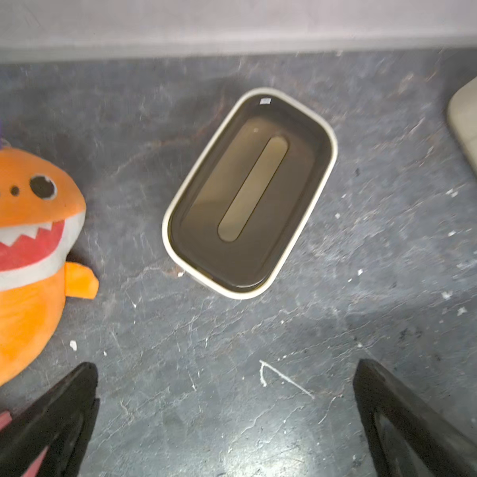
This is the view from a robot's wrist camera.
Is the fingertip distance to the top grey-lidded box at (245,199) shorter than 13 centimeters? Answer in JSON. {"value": false}
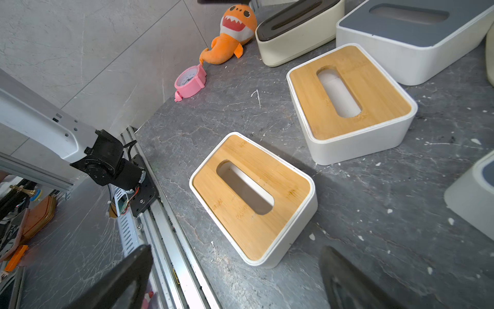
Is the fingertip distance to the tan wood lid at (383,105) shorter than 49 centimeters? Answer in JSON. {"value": true}
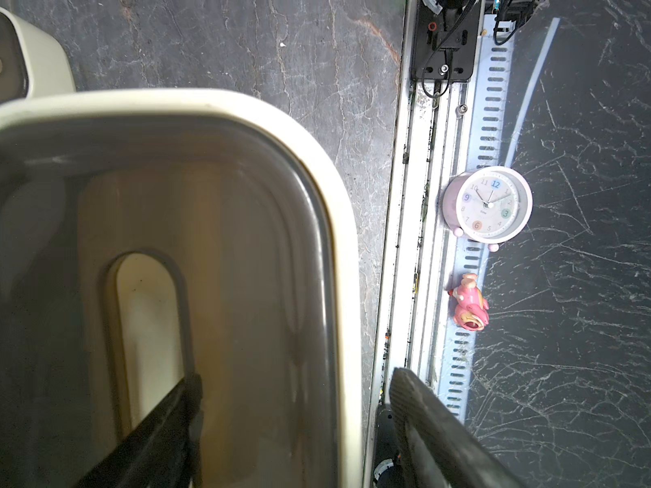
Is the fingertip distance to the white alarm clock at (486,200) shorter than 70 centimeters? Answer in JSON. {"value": true}
